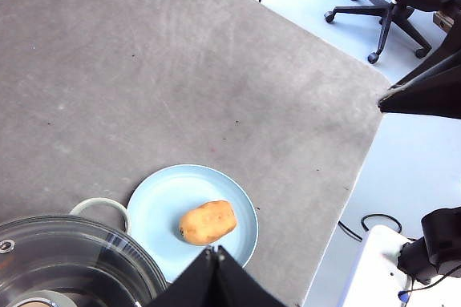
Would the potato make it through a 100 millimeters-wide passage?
Yes
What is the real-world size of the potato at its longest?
88 millimeters
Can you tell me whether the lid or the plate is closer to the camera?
The lid
